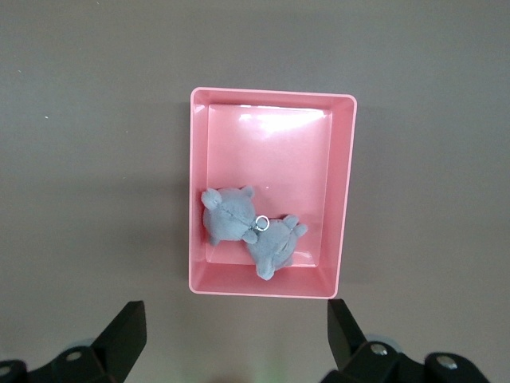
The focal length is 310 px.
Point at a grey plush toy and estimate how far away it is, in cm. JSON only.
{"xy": [272, 253], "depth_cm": 51.4}
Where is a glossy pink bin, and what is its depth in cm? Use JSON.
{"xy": [280, 143], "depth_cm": 55.1}
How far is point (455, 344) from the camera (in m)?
0.622
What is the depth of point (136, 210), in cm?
57.4
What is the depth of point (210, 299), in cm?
60.5
